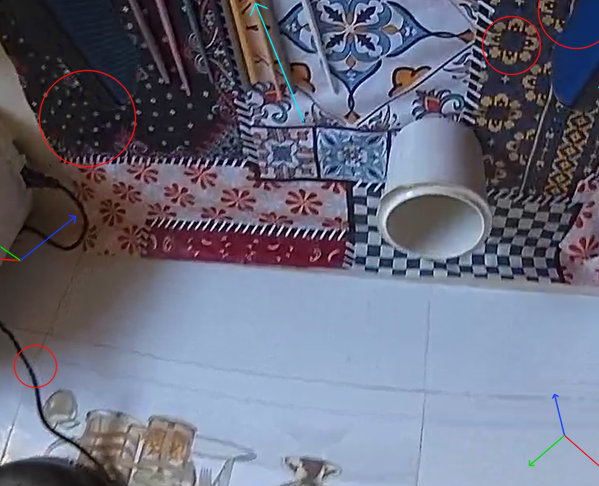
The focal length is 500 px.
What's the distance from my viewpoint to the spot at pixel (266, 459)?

435 mm

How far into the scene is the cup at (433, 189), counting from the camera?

351 mm

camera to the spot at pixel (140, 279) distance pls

576 mm

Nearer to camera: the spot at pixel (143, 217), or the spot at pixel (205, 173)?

the spot at pixel (205, 173)

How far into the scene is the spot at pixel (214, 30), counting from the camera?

379 mm

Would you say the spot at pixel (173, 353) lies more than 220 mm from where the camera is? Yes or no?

yes

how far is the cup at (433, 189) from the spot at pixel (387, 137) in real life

105 mm

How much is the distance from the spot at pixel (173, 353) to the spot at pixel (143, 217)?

186 mm

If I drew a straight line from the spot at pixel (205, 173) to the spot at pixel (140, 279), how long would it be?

159 mm

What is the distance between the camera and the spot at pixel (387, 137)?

438 mm

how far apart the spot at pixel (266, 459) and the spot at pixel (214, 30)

384 mm

